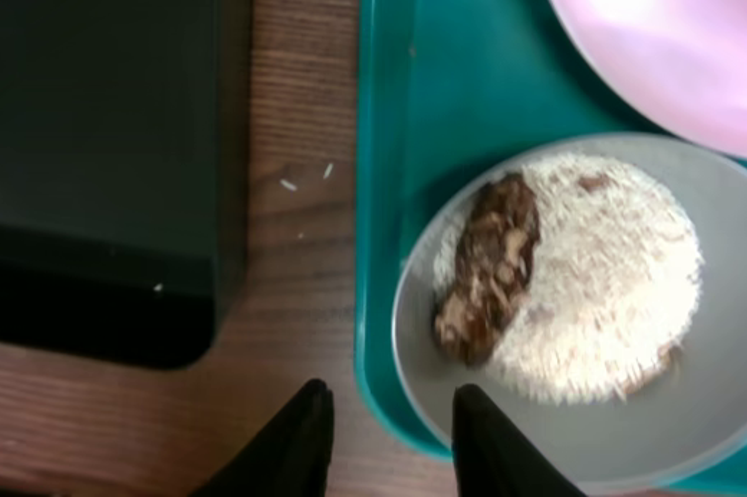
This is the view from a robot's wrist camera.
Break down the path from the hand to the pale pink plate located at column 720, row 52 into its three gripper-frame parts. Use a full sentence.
The move that takes the tool tip to the pale pink plate, in its own frame, is 9.7 cm to the right, 6.2 cm up and 7.6 cm forward.
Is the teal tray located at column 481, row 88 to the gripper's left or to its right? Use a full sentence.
Relative to my fingers, the teal tray is on my right.
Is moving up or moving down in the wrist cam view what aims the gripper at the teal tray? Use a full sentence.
In this camera frame, the fingers aim at the teal tray once they move up.
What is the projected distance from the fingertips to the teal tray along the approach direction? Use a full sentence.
Along the gripper's pointing direction, the teal tray lies ahead of the fingertips by 9.8 cm.
